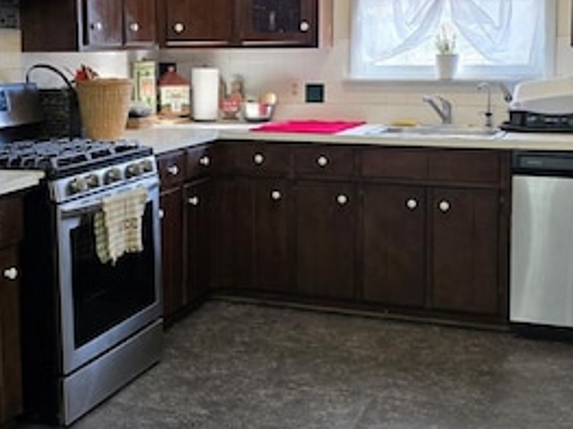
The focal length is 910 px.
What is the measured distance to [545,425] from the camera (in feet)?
11.2

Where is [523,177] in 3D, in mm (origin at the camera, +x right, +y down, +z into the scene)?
(1071, -175, 4240)

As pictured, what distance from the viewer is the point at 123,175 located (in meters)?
3.59

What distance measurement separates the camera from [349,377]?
3839mm

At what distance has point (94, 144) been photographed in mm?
3722

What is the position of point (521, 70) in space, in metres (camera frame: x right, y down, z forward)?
(1.23, -0.76, 4.86)

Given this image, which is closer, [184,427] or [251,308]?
[184,427]

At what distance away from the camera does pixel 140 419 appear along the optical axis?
11.1ft

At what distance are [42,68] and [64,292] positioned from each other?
1436 mm

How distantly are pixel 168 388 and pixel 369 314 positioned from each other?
1312 millimetres

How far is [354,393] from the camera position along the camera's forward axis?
3677mm

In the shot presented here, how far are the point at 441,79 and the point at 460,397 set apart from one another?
1.92m

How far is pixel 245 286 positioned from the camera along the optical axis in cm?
480

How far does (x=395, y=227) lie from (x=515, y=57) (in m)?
1.18

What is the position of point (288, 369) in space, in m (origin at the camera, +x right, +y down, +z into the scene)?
(0.00, 0.65, 3.93)

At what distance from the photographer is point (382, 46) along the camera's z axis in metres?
5.10

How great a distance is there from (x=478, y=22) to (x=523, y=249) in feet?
4.35

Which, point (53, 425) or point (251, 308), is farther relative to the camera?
point (251, 308)

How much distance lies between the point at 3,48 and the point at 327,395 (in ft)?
6.74

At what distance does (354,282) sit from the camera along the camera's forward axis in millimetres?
4602

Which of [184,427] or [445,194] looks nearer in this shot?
[184,427]
